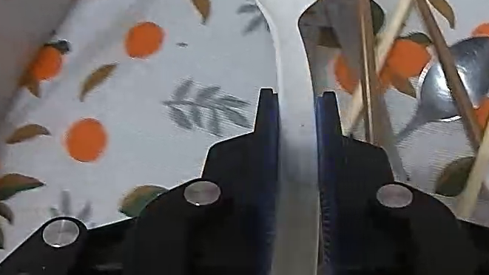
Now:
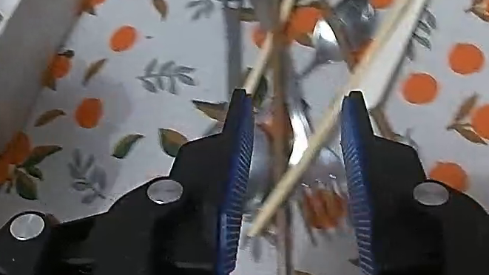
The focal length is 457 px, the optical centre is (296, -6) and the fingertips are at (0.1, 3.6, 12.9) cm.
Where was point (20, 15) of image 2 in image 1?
out of view
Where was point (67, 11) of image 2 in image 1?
out of view
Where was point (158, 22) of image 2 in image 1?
[196, 25]
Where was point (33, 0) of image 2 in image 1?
out of view
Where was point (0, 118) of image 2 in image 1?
out of view
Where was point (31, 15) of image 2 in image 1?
out of view
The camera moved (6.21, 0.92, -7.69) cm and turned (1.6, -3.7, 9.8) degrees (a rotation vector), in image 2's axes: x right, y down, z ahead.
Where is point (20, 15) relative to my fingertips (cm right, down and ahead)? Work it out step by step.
In image 1: out of view, so can't triangulate
Depth by eye ≈ 25.8 cm
Right of the camera ≈ -18.0 cm
Down from the camera ≈ 1.4 cm
Offset = (right, down, depth) - fingertips = (-18.0, 1.4, 25.8) - (0.1, 3.6, 12.9) = (-18.1, -2.2, 12.9) cm
Between the fingers? no
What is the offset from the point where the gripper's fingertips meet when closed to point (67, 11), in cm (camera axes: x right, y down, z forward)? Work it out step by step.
In image 1: out of view, so can't triangulate
Depth by eye ≈ 30.3 cm
Right of the camera ≈ -16.7 cm
Down from the camera ≈ 1.2 cm
Offset = (right, down, depth) - fingertips = (-16.7, 1.2, 30.3) - (0.1, 3.6, 12.9) = (-16.8, -2.4, 17.4) cm
Between the fingers? no
